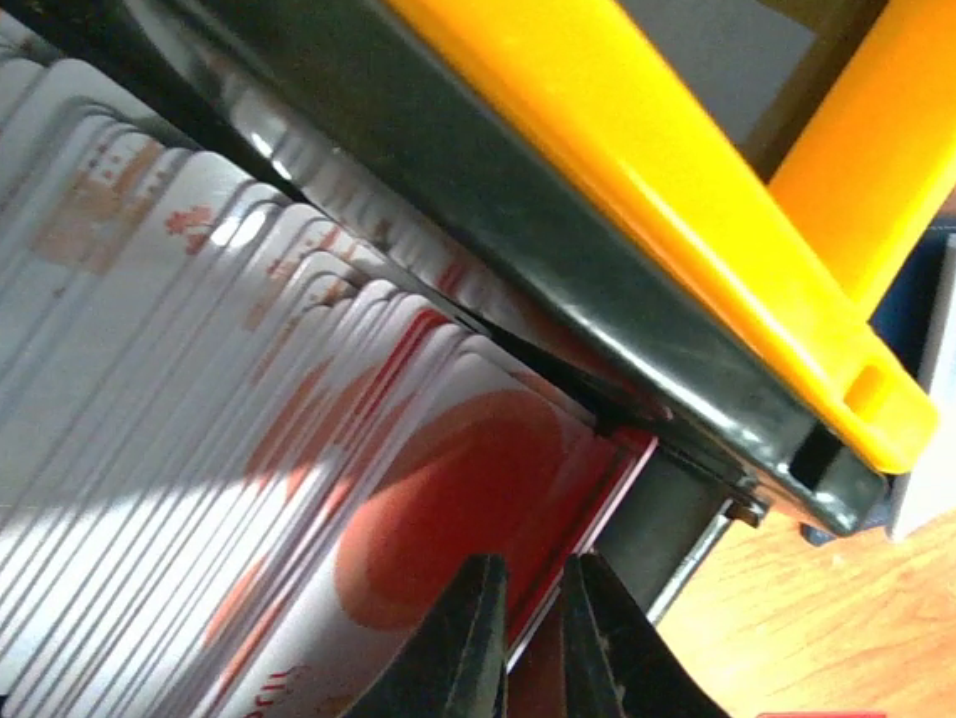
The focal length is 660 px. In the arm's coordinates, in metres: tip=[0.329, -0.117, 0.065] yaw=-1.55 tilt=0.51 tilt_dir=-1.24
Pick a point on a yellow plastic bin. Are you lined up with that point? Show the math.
Yellow plastic bin: pixel (928, 54)
Going straight down, the gripper lands at: (475, 527)
Error right in the picture ≈ 0.113 m
Error up in the picture ≈ 0.083 m
Picture right, in the arm's axes = (cos(yaw), sin(yaw)) = (cos(-1.55), sin(-1.55)) = (0.021, -1.000)
Picture up, in the arm's axes = (-sin(yaw), cos(yaw)) = (1.000, 0.021)
Move = error right × picture right + error up × picture up = 0.113 × (0.021, -1.000) + 0.083 × (1.000, 0.021) = (0.085, -0.111) m
Goal = tip + move = (0.329, -0.117) + (0.085, -0.111) = (0.414, -0.228) m
Distance to move = √(0.085² + (-0.111)²) = 0.140 m
Lined up (within 0.02 m)? 0.140 ≥ 0.02, so no
